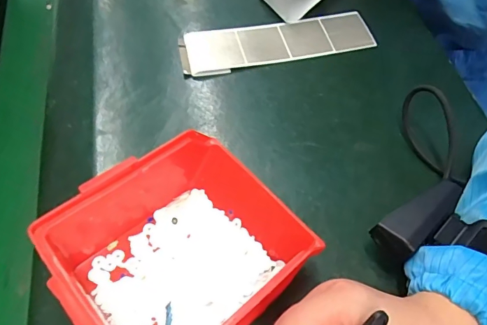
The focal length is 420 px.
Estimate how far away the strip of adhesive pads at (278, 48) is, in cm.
43.3
